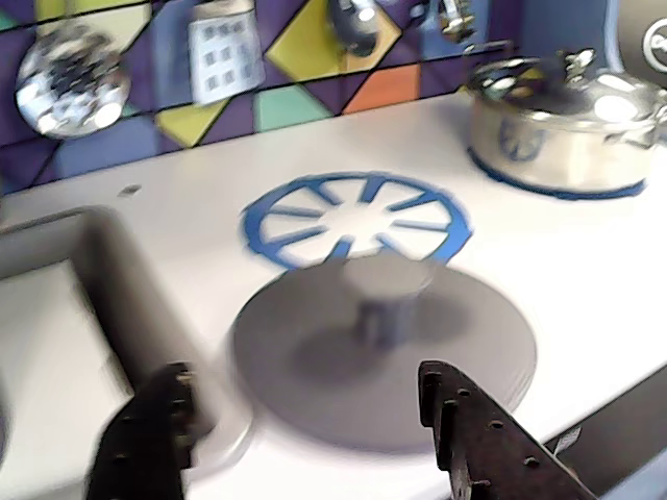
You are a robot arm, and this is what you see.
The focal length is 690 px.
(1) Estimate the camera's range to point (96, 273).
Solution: 269 mm
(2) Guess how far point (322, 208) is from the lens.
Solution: 295 mm
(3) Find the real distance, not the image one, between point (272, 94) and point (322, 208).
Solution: 109 mm
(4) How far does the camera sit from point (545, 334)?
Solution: 215 mm
